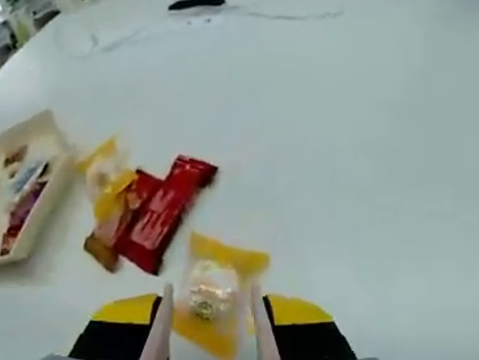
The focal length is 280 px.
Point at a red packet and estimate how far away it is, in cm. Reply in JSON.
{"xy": [145, 244], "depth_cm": 18.4}
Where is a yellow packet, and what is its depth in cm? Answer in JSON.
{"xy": [224, 322], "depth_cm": 14.6}
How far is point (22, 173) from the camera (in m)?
0.26
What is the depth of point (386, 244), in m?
0.15
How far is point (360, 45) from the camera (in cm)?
29.1
